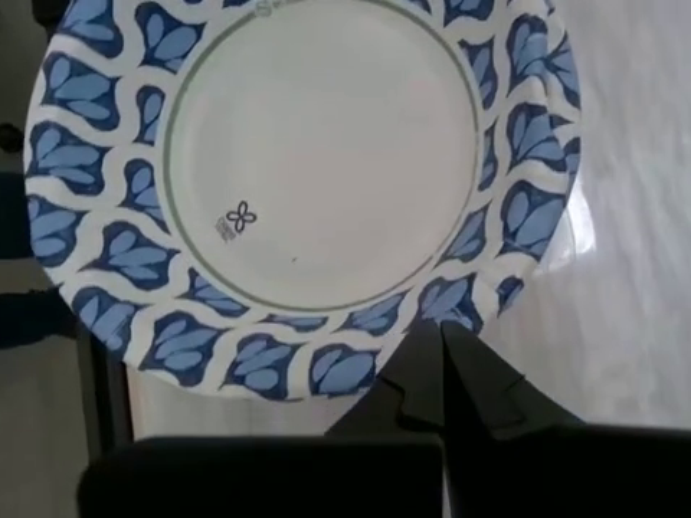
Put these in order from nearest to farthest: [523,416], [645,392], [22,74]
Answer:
[523,416], [645,392], [22,74]

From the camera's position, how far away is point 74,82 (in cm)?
17.4

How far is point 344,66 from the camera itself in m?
0.18

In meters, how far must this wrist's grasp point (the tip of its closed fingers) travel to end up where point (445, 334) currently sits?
0.01

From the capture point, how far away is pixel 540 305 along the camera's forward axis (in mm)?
149

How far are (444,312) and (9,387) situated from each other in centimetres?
130.0

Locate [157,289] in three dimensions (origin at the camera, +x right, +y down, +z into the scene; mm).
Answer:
(-64, 11, 166)

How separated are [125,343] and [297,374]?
56 millimetres

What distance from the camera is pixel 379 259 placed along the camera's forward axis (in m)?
0.17

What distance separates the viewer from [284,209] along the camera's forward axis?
18.0 centimetres

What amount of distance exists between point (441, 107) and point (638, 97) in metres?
0.07

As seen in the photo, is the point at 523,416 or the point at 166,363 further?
the point at 166,363

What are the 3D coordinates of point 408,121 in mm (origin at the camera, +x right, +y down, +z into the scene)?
(23, -50, 169)

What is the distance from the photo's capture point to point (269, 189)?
7.23 inches

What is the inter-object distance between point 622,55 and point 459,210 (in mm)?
78

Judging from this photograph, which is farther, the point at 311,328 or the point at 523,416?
the point at 311,328

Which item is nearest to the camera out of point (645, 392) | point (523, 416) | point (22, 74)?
point (523, 416)

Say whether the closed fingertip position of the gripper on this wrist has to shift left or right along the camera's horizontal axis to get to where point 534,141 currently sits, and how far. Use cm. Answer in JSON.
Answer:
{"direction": "right", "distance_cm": 3.5}

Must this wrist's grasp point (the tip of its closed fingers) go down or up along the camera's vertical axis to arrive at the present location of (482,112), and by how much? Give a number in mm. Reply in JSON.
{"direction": "up", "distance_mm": 69}

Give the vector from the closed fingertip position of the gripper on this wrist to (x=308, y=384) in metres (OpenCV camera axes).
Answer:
(-0.031, 0.019, 0.033)

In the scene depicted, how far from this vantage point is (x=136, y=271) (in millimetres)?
167

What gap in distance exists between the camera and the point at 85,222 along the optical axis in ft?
0.55

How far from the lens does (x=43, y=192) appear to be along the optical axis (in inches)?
6.55

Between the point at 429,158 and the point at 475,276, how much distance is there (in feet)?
0.18

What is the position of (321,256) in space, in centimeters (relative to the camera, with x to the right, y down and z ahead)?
(-0.8, -0.1, 17.3)

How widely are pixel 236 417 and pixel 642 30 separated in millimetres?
206

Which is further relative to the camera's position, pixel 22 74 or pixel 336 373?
pixel 22 74
